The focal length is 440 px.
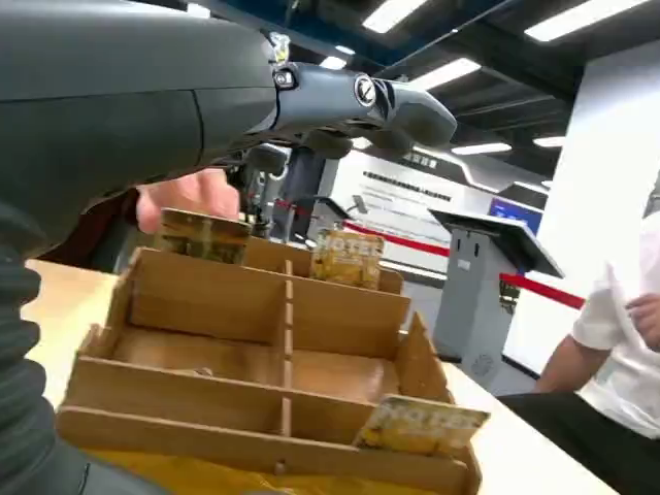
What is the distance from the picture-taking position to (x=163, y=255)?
279 millimetres

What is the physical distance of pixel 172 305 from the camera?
0.29 metres

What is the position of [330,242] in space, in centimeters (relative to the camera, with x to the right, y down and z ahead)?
(0.0, -0.3, 32.9)

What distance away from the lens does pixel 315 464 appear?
208mm

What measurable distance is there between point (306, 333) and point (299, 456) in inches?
4.59

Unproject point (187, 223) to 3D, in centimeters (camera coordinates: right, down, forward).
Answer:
(-8.7, -1.5, 27.2)

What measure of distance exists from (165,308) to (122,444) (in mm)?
110

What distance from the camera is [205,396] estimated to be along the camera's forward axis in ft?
0.71

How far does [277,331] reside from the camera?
29.5cm

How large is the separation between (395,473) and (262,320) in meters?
0.13

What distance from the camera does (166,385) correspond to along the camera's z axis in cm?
21.2

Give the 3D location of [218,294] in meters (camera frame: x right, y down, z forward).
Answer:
(-0.074, 0.031, 0.294)

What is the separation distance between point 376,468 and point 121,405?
127mm

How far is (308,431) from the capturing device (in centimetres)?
23.0

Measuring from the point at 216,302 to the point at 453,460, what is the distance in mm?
172

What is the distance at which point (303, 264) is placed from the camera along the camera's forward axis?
336mm

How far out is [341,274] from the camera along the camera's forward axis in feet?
1.09

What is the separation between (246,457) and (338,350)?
0.435 feet
